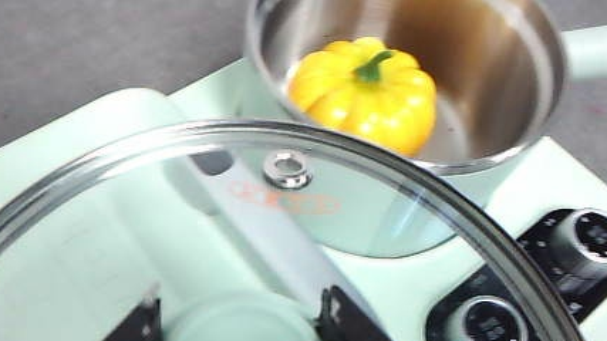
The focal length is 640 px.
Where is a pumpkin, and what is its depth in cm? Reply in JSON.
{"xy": [363, 91], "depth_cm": 33.8}
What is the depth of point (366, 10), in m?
0.378
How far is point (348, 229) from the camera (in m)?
0.322
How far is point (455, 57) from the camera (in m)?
0.381
